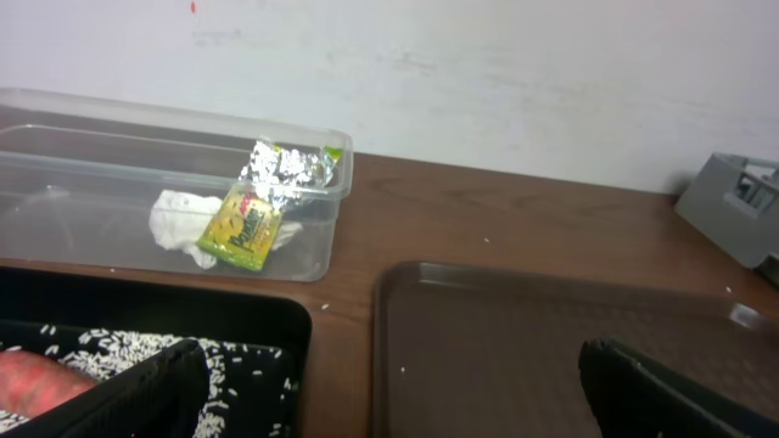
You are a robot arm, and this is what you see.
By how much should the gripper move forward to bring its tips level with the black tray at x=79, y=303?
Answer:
14.0 centimetres
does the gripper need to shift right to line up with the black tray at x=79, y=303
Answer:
No
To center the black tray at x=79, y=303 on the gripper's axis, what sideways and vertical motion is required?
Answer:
Left 21.0 centimetres / down 9.4 centimetres
